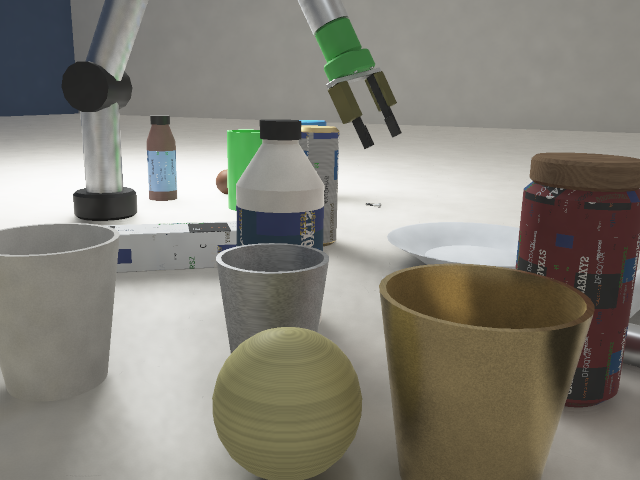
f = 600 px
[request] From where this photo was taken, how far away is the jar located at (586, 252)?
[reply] Roughly 31.5 cm
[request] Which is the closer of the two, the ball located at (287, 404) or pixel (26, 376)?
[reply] The ball located at (287, 404)
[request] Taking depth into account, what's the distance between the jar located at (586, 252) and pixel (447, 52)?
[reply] Roughly 323.9 cm
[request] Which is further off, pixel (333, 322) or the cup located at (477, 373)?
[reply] Pixel (333, 322)
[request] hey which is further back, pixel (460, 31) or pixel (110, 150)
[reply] Pixel (460, 31)
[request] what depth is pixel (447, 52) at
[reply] Roughly 332.6 cm
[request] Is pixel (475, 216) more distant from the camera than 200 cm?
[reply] Nope
